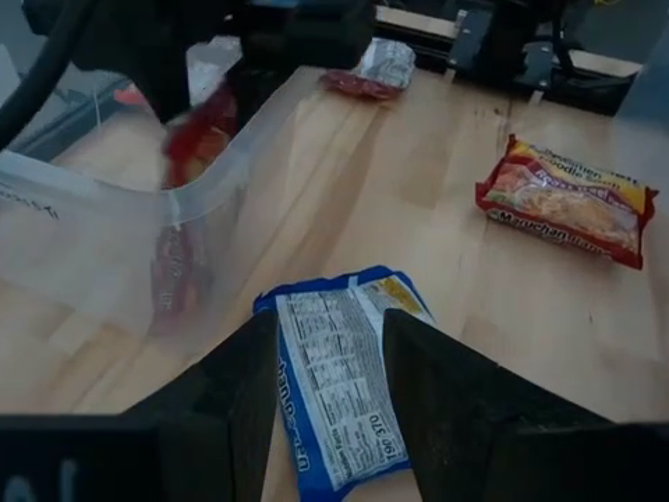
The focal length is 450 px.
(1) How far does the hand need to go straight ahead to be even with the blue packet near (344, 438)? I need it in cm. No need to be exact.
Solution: 10
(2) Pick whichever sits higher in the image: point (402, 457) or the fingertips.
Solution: the fingertips
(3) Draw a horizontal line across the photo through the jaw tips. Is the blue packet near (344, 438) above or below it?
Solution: below
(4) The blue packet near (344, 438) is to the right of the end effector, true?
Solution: yep
